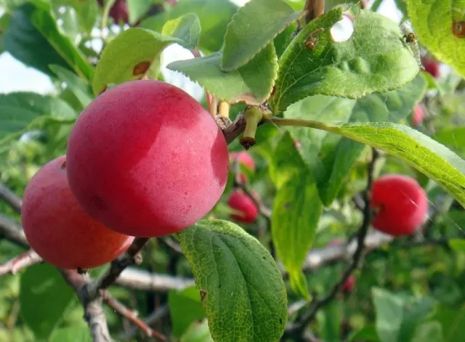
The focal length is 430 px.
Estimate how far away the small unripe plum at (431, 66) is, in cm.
50.4
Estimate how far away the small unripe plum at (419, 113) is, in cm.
45.6
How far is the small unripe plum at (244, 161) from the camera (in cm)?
41.5
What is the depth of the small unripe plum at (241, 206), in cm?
44.0
